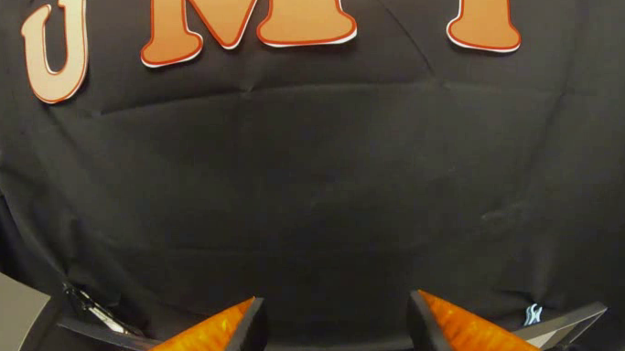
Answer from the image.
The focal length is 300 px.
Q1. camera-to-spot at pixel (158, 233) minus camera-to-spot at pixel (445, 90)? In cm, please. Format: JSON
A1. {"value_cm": 13.6}

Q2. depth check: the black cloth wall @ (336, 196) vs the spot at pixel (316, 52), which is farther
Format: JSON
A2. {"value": "black cloth wall @ (336, 196)"}

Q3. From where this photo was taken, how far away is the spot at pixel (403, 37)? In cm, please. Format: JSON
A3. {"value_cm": 44.7}

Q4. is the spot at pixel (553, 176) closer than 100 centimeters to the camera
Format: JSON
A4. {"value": true}

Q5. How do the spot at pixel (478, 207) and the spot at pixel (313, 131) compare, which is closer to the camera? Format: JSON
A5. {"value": "spot at pixel (313, 131)"}

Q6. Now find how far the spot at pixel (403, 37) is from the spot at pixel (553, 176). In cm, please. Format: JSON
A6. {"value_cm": 55.9}

